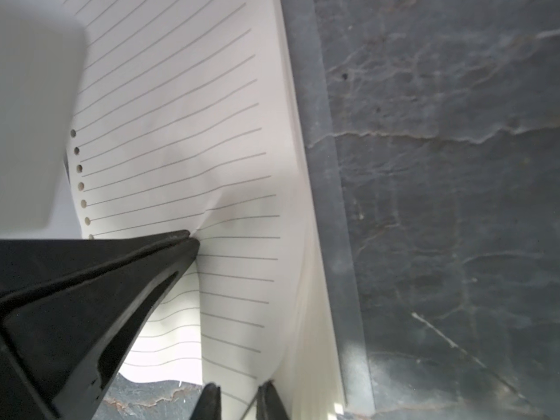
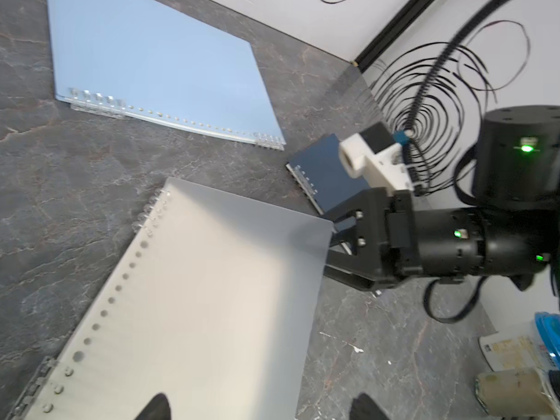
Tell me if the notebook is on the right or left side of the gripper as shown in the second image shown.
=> Left.
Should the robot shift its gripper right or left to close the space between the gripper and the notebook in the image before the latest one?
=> Left.
